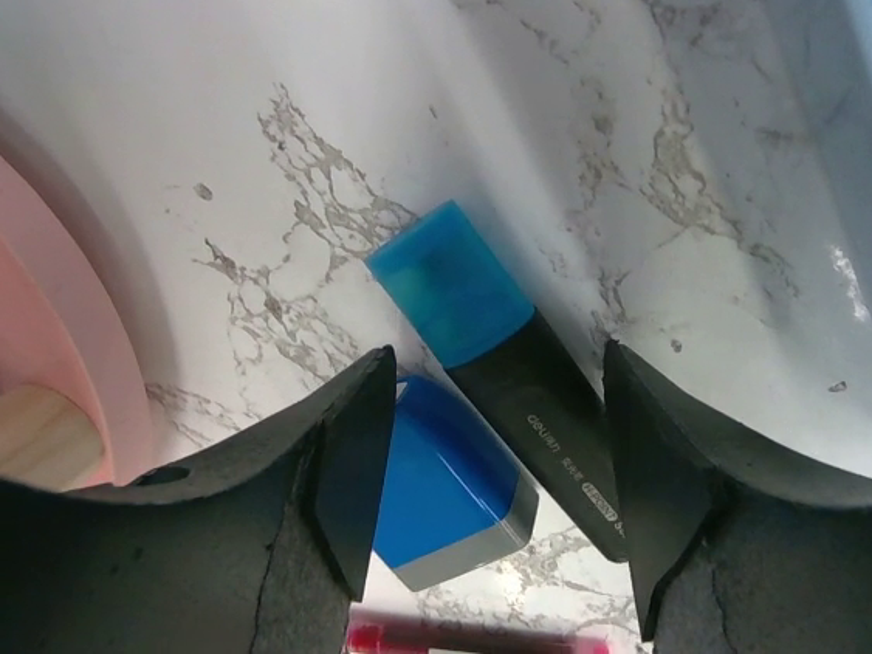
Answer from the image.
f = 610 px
To reach the blue cap located at <439, 270>, the hand has to go left.
Measured along the approach axis, the fingertips are short of the blue cap located at <439, 270> by 0.3 inches.
